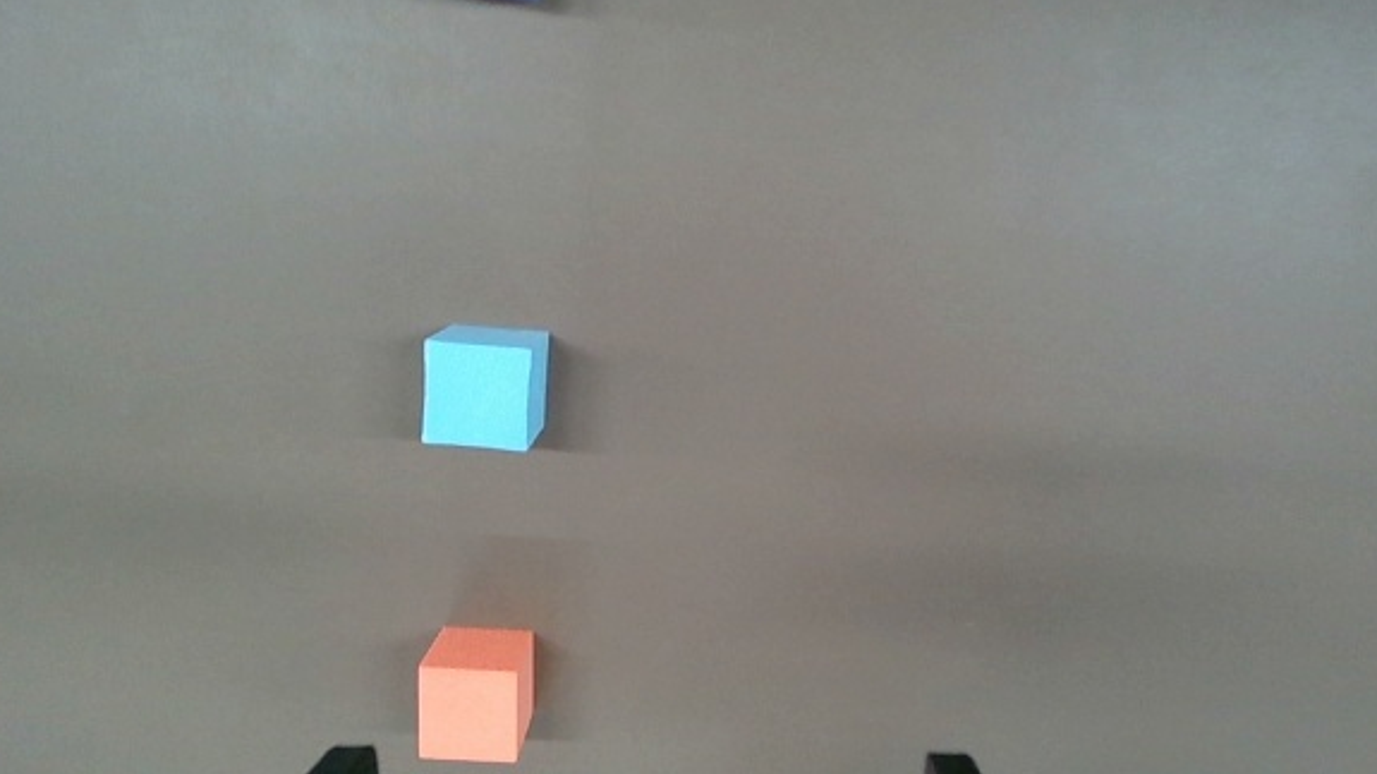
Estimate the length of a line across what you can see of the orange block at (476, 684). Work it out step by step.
Real span ≈ 8.2 cm
Edges: (476, 629), (476, 760)
Apparent span = 760 - 629 = 131 px
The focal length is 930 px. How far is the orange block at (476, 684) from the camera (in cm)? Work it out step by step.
Distance from the camera = focal length · real span / apparent span = 930 · 8.2 / 131 = 58.2 cm
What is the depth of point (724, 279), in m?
0.567
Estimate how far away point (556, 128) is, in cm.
54.3
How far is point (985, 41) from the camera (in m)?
0.539
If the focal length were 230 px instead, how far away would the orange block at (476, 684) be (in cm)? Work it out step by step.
Distance from the camera = focal length · real span / apparent span = 230 · 8.2 / 131 = 14.4 cm
